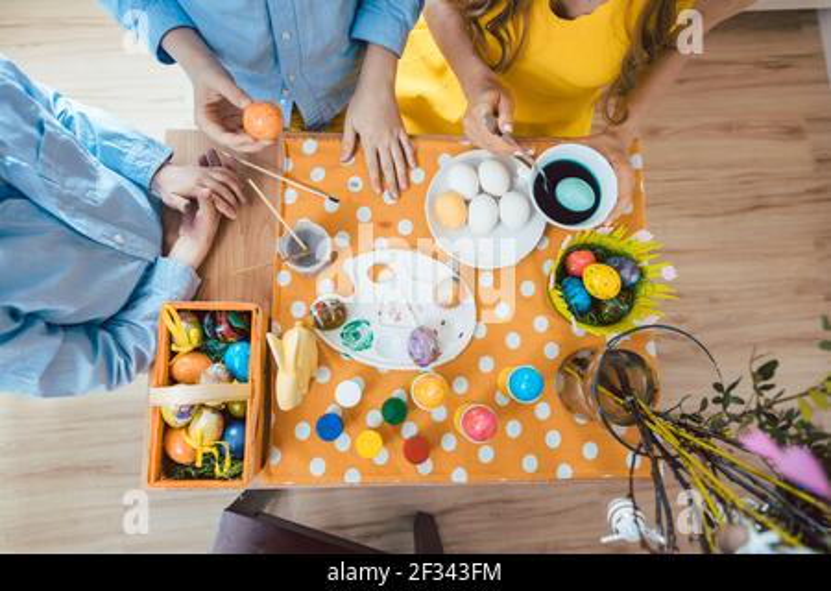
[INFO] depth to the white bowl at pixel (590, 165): 44.5 inches
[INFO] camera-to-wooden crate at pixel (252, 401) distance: 40.6 inches
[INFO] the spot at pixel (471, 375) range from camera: 44.3 inches
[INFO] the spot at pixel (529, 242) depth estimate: 45.5 inches
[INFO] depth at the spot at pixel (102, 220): 46.6 inches
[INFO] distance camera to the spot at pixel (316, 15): 45.1 inches
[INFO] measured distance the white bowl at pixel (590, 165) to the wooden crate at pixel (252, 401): 23.5 inches
